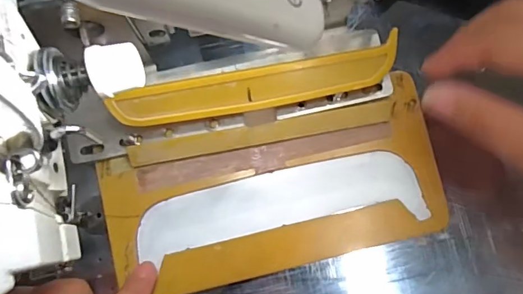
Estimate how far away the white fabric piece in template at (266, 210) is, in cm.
30.7
